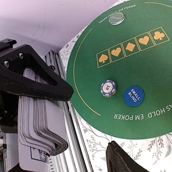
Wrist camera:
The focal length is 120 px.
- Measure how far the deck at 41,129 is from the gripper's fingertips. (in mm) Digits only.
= 37
